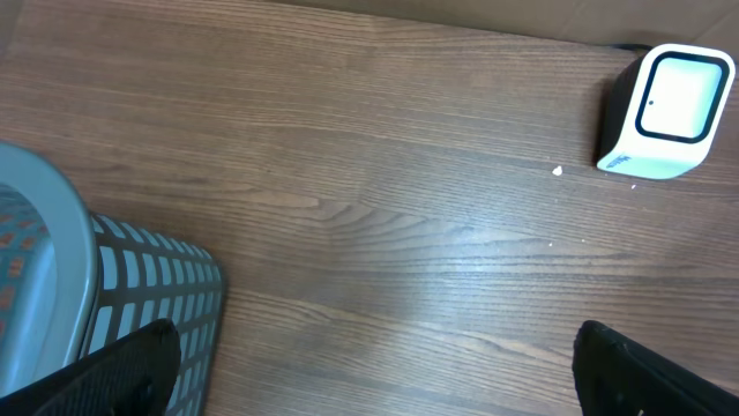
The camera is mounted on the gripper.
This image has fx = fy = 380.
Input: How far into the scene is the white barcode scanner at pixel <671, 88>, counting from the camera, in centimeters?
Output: 37.6 centimeters
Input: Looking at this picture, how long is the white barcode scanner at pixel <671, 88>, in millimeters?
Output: 140 millimeters
